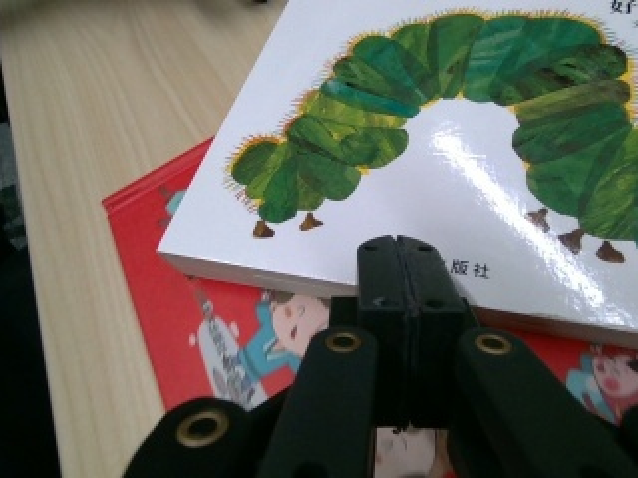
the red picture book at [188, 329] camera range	131 mm
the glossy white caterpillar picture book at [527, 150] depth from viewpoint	106 mm
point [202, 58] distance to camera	223 mm
